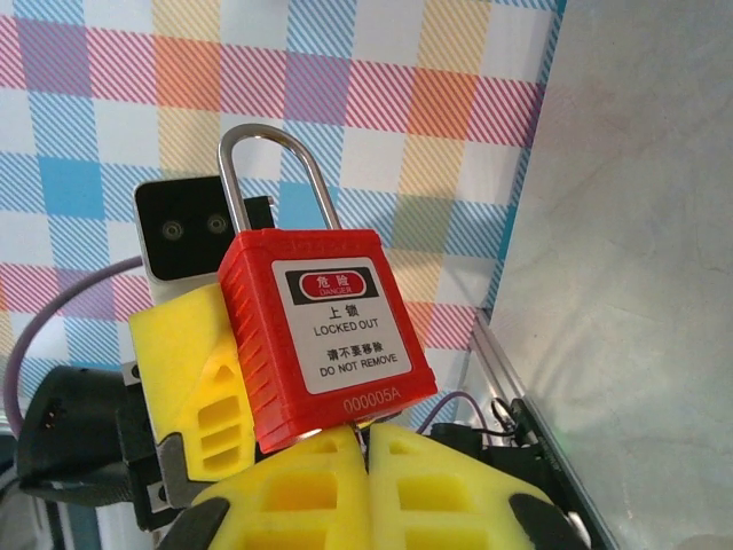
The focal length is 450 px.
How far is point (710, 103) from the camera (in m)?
0.307
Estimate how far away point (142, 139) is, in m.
0.640
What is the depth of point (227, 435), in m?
0.117
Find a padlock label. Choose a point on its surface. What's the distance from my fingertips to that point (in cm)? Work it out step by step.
Where the fingertips would meet: at (368, 446), depth ≈ 9.3 cm
Padlock label: at (347, 340), depth ≈ 9.7 cm
Ahead = object depth − fingertip depth = 9.7 − 9.3 = 0.4 cm
Right of the fingertips ≈ -0.4 cm
Down from the fingertips ≈ -2.1 cm
Straight-line distance = √(ahead² + right² + down²) = √(0.4² + (-0.4)² + (-2.1)²) = 2.2 cm
